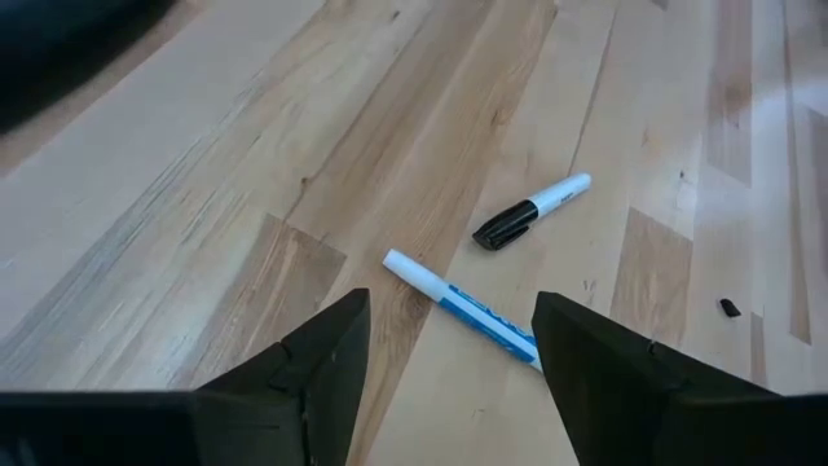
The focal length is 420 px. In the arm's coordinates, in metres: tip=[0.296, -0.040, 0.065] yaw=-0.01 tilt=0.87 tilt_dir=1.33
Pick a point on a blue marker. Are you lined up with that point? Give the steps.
Blue marker: pixel (458, 303)
Going straight down, the gripper lands at: (394, 366)
Error right in the picture ≈ 0.026 m
Error up in the picture ≈ 0.026 m
Picture right, in the arm's axes = (cos(yaw), sin(yaw)) = (cos(-0.01), sin(-0.01)) = (1.000, -0.010)
Picture up, in the arm's axes = (-sin(yaw), cos(yaw)) = (0.010, 1.000)
Move = error right × picture right + error up × picture up = 0.026 × (1.000, -0.010) + 0.026 × (0.010, 1.000) = (0.026, 0.026) m
New position = tip + move = (0.296, -0.040) + (0.026, 0.026) = (0.322, -0.014) m
Distance to move = √(0.026² + 0.026²) = 0.037 m
Lined up (within 0.02 m)? 0.037 ≥ 0.02, so no
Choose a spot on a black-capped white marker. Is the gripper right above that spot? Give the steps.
Black-capped white marker: pixel (507, 225)
Going straight down, the gripper lands at: (394, 366)
Error right in the picture ≈ 0.052 m
Error up in the picture ≈ 0.069 m
Picture right, in the arm's axes = (cos(yaw), sin(yaw)) = (cos(-0.01), sin(-0.01)) = (1.000, -0.010)
Picture up, in the arm's axes = (-sin(yaw), cos(yaw)) = (0.010, 1.000)
Move = error right × picture right + error up × picture up = 0.052 × (1.000, -0.010) + 0.069 × (0.010, 1.000) = (0.053, 0.068) m
New position = tip + move = (0.296, -0.040) + (0.053, 0.068) = (0.349, 0.028) m
Distance to move = √(0.053² + 0.068²) = 0.086 m
Lined up (within 0.02 m)? 0.086 ≥ 0.02, so no
